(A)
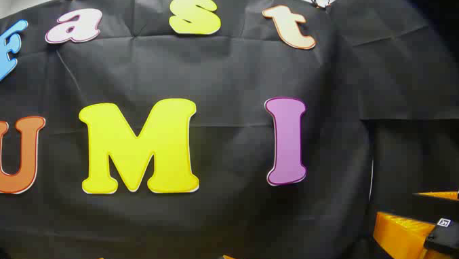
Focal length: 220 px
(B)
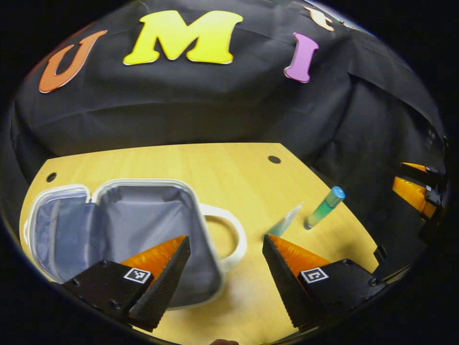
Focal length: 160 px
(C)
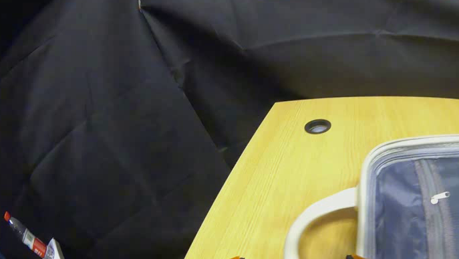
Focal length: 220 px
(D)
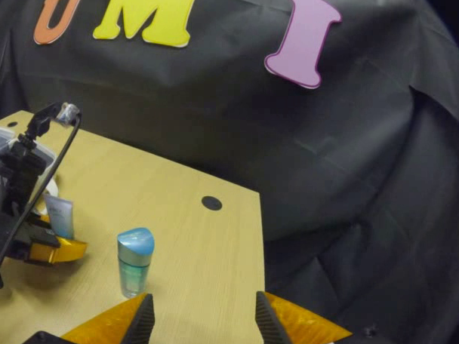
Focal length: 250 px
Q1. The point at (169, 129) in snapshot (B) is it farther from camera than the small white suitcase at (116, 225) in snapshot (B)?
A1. yes

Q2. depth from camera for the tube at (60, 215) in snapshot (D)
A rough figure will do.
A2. 10 inches

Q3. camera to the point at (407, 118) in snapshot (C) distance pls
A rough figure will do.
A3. 11 inches

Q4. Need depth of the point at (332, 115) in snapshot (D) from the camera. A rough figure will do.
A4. 26 inches

